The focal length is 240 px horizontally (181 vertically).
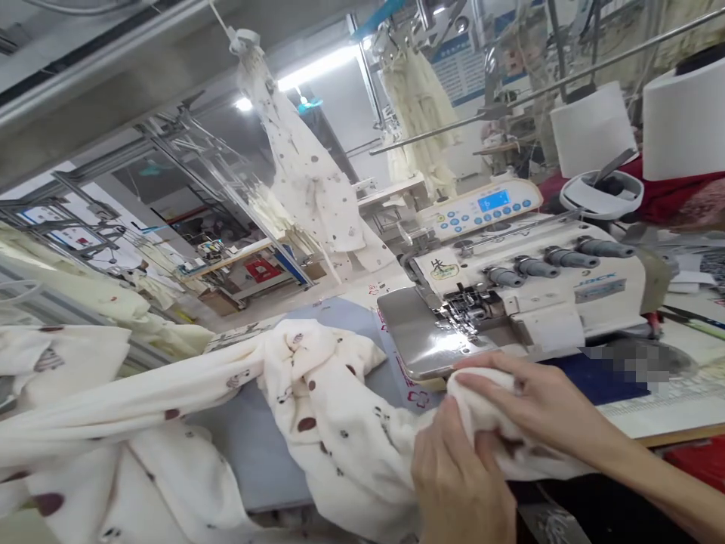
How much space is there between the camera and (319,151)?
90.5 cm

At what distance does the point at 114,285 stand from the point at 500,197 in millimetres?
970

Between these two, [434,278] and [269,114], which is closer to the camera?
[434,278]

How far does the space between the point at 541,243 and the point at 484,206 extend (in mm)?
95

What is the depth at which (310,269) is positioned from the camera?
2.621 metres

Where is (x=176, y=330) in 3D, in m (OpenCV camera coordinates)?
(-0.633, 0.266, 0.747)

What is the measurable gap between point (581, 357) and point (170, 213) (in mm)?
9847

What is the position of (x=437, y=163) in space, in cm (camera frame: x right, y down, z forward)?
(43.0, -83.7, 144.2)

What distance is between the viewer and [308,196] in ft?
3.218

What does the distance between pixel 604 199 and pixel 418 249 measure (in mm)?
229

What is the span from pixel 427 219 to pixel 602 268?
0.214 metres

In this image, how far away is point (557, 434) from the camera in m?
0.190

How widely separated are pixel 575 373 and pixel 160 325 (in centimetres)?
98.5

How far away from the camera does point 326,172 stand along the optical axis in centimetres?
94.2

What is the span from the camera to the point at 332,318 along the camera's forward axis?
26.41 inches

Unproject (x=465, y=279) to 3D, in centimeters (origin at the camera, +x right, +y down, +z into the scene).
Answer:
(12.2, 1.2, 29.9)

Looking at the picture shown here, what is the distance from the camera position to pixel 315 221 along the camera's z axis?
1.108 metres

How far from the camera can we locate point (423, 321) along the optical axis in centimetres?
38.1

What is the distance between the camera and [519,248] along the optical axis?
0.979 ft
